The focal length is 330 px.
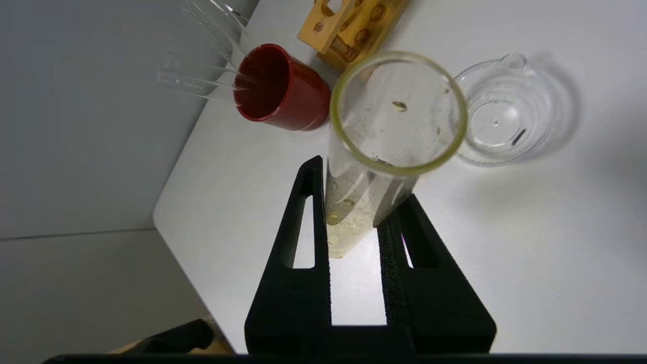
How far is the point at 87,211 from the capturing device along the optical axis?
0.50m

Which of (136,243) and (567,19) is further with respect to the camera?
(136,243)

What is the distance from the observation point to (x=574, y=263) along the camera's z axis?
0.26m

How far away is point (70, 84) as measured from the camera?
388mm

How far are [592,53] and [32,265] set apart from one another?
0.74 m

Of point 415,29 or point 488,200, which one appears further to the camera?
point 415,29

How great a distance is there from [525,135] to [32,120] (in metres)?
0.53

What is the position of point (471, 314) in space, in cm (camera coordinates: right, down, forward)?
(3.2, 2.9, 6.9)

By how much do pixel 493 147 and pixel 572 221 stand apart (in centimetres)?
8.7

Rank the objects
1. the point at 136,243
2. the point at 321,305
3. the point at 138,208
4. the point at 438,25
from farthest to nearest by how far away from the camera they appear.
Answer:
the point at 136,243 > the point at 138,208 > the point at 438,25 > the point at 321,305

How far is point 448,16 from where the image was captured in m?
0.33

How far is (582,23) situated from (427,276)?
12.39 inches

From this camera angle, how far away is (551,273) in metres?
0.27

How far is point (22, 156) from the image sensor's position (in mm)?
399

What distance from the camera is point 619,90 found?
0.841 ft

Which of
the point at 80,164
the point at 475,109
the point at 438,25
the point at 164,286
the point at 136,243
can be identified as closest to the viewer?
the point at 475,109

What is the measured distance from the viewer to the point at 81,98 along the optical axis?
0.40m

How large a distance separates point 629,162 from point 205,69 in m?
0.51

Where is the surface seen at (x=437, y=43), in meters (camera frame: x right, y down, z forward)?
(0.121, -0.140, 0.334)

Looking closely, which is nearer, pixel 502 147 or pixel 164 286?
pixel 502 147

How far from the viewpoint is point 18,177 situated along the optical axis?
409mm

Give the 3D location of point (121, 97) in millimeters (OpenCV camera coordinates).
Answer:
(-268, -110, 436)

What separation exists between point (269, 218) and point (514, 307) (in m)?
0.29
